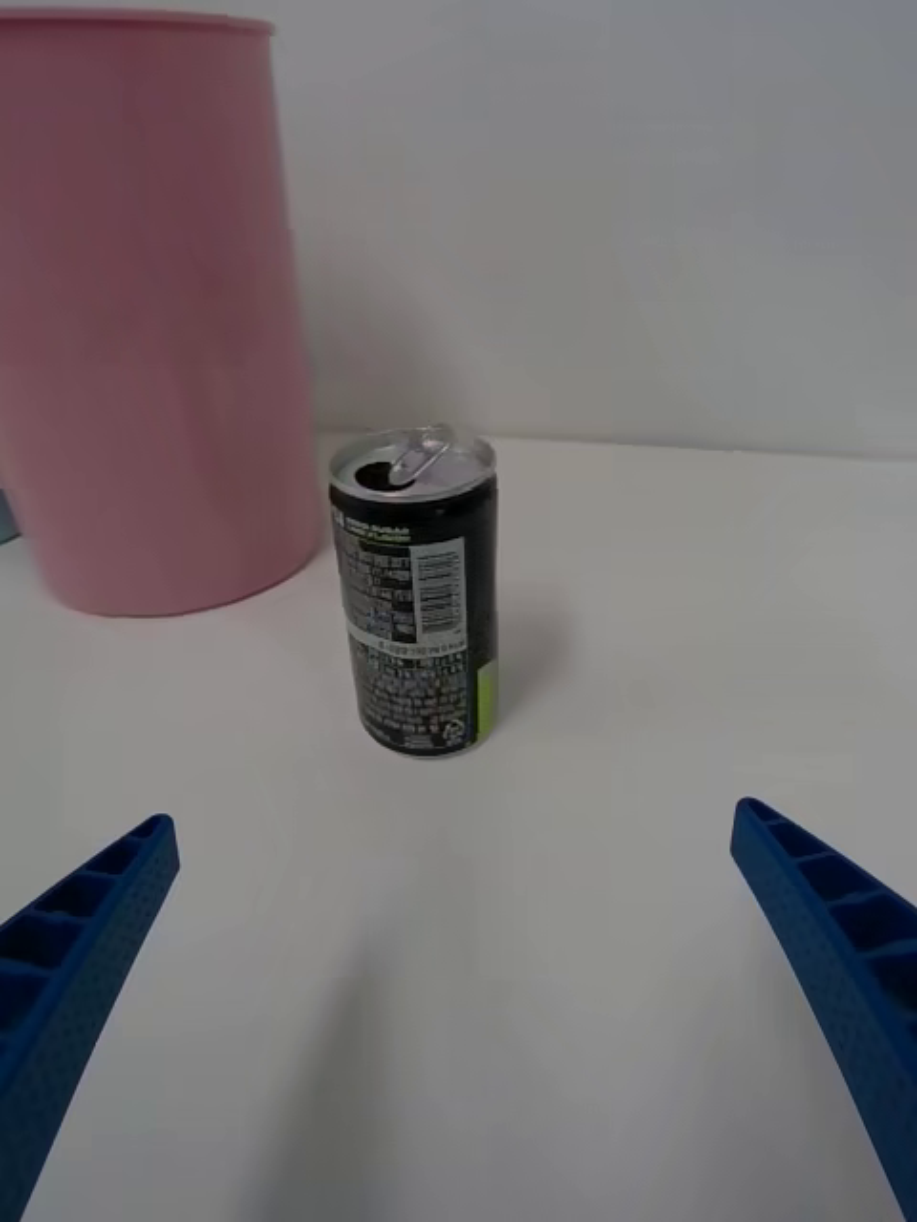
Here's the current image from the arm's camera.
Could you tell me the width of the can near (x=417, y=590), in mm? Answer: 49
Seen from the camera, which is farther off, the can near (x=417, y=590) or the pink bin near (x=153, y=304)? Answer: pink bin
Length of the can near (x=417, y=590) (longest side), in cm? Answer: 11.1
